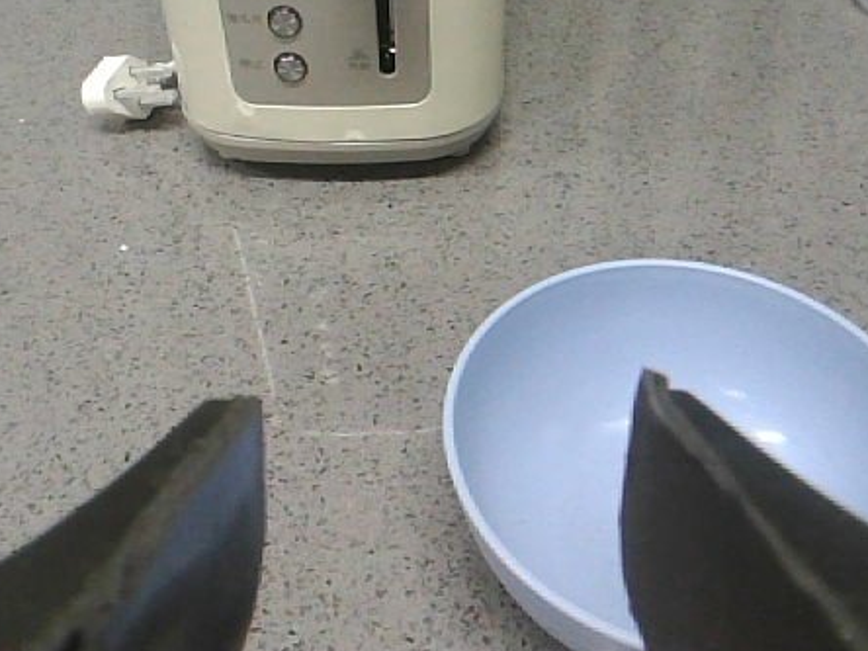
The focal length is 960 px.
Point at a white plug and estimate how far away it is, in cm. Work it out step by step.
Location: (122, 85)
Endpoints: (130, 55), (130, 118)
Size in pixels = 118 - 55 = 63 px
True size ~ 3.0 cm
Depth = focal length * true size / size in pixels = 960 * 3.0 / 63 = 45.7 cm
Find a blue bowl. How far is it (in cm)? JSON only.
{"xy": [544, 382], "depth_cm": 30.8}
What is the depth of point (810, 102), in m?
0.486
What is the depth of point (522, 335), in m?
0.300
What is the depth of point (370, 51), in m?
0.390
